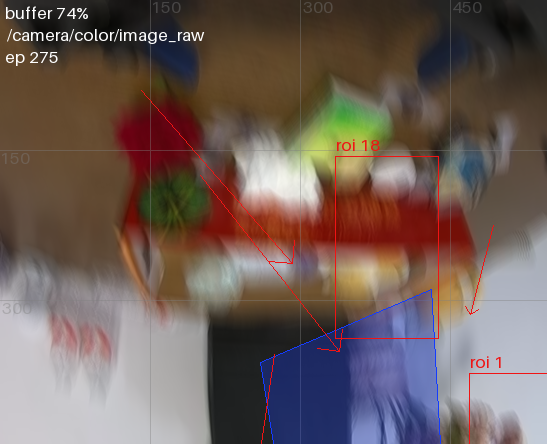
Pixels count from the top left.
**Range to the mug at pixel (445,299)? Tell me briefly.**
About 562 millimeters from the camera.

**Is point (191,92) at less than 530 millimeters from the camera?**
yes

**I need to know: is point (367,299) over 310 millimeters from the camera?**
yes

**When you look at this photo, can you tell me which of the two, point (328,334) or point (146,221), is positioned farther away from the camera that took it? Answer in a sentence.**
Point (328,334) is the farther one.

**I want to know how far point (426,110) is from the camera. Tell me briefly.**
219 millimeters from the camera.

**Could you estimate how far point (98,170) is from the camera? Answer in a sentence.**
I'd say 291 millimeters.

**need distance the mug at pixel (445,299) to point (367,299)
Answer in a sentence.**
I get 180 millimeters.

